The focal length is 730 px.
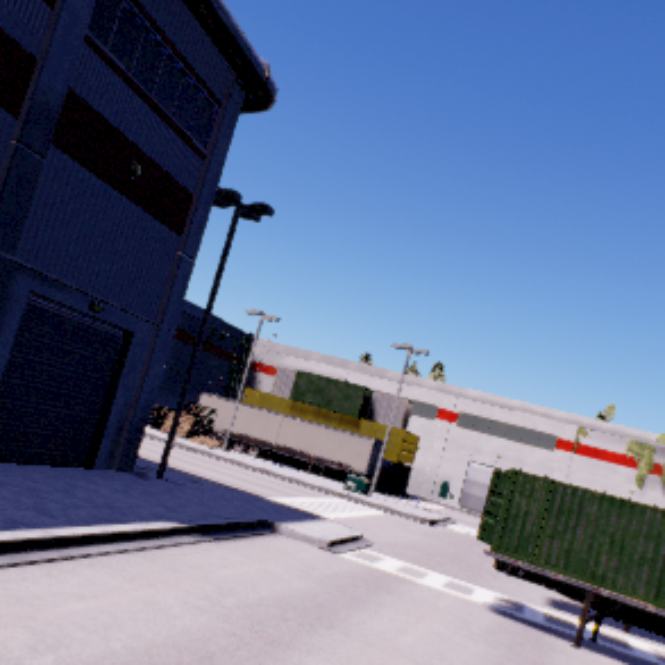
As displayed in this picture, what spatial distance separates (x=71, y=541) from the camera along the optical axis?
40.6 feet

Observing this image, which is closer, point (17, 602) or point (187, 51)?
point (17, 602)

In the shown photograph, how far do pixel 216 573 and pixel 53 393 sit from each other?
8803mm

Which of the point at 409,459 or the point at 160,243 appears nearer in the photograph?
the point at 160,243

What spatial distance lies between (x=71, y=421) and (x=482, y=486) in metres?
52.4

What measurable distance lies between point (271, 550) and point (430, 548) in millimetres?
12490

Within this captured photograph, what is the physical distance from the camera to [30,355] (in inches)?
742

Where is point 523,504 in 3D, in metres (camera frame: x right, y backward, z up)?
(4.70, -18.16, -4.35)

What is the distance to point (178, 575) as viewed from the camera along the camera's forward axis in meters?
12.8

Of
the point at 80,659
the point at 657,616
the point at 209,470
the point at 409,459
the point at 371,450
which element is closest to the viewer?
the point at 80,659

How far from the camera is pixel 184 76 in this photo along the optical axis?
22.6 meters

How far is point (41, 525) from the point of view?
12479 millimetres

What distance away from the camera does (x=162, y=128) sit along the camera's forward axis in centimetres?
2182

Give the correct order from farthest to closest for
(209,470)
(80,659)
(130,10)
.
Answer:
(209,470) > (130,10) > (80,659)

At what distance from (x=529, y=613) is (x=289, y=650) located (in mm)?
11613

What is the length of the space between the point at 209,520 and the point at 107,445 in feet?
19.6

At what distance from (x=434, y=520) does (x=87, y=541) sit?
101 feet

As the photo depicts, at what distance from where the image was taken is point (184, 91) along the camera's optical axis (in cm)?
2277

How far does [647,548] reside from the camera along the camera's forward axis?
16.6 meters

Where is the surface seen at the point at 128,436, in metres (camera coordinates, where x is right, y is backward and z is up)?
(-6.66, -23.03, -3.43)

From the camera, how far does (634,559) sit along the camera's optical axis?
1664 centimetres

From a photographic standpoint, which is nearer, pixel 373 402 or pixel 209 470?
pixel 209 470

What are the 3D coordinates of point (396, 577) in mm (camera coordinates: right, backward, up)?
(1663, -19427, -6678)
